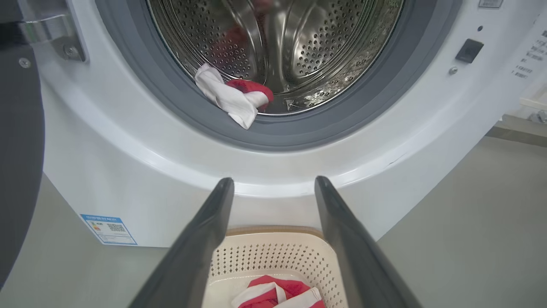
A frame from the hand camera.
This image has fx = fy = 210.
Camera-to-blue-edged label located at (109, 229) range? About 372 mm.
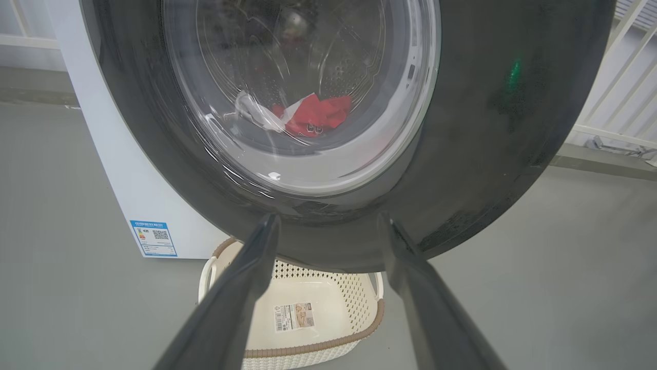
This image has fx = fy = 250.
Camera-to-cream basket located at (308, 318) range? About 525 mm.
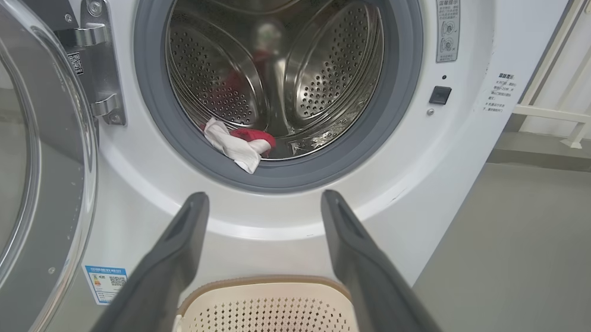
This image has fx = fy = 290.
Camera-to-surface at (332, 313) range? About 512 mm.
